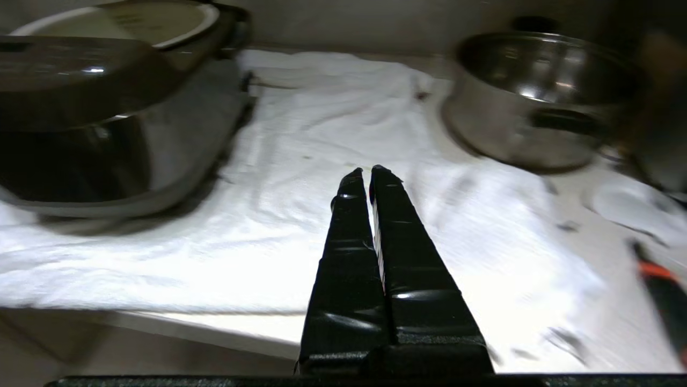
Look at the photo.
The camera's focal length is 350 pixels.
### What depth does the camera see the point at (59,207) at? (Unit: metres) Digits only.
0.355

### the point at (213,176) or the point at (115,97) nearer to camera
point at (115,97)

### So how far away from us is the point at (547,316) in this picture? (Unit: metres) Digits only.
0.299

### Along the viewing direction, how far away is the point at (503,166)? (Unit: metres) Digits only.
0.371

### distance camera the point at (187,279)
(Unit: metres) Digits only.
0.349

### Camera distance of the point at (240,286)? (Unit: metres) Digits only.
0.341

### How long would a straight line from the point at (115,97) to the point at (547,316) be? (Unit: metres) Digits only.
0.417

